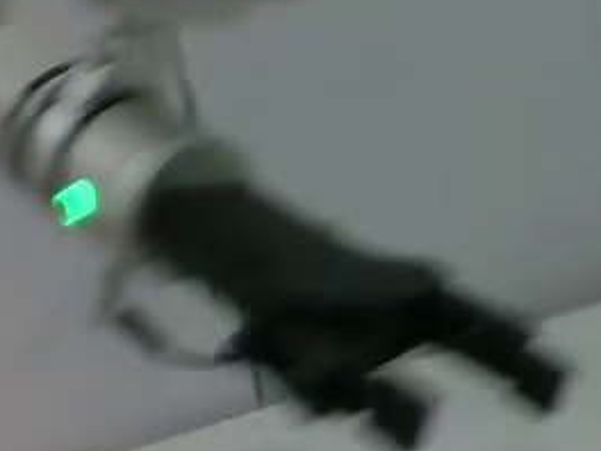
What distance is the surface at [547, 192] from the camera at?
A: 21.0 cm
B: 34.2 cm
C: 90.9 cm
D: 55.8 cm
Answer: C: 90.9 cm
Depth to the surface at [233, 35], please.
A: 21.8 cm
B: 83.8 cm
C: 53.5 cm
D: 34.1 cm
Answer: B: 83.8 cm
What depth does the camera see the surface at [308, 112] at?
A: 85.6 cm
B: 21.4 cm
C: 42.8 cm
D: 171.2 cm
Answer: A: 85.6 cm
Estimate the camera's range to the surface at [588, 347].
A: 80.4 cm
B: 36.8 cm
Answer: A: 80.4 cm
Now find how far the surface at [547, 192] is from the surface at [121, 370].
A: 29.8 cm
B: 62.8 cm
Answer: A: 29.8 cm
What's the z-distance of the surface at [76, 347] from the camera?
A: 182.8 cm
B: 270.7 cm
C: 123.4 cm
D: 83.3 cm
Answer: D: 83.3 cm
Is the surface at [196, 55] out past 40 cm from the camera?
A: No
B: Yes
Answer: B: Yes
From this vantage point, how far off is the surface at [121, 370]?
A: 42.8 cm
B: 84.1 cm
Answer: B: 84.1 cm
